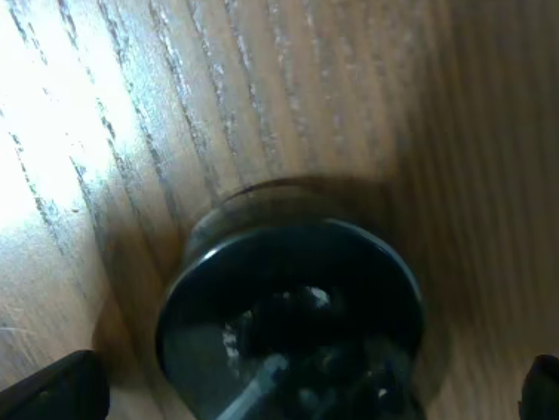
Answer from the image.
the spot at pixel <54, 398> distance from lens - 0.082m
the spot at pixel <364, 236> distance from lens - 0.077m
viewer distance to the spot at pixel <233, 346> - 0.082m
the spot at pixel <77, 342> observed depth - 0.100m
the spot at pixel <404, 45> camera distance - 0.084m
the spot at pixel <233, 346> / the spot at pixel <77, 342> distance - 0.038m
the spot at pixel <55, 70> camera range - 0.083m
